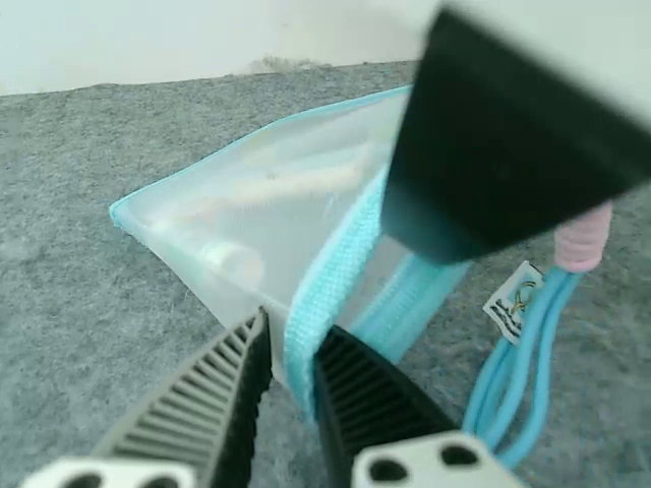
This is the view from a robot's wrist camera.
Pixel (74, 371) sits 0.222 m from the camera.
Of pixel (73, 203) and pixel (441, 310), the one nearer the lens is pixel (441, 310).
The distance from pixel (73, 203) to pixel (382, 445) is 0.292 m.
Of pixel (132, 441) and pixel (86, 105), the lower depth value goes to pixel (132, 441).
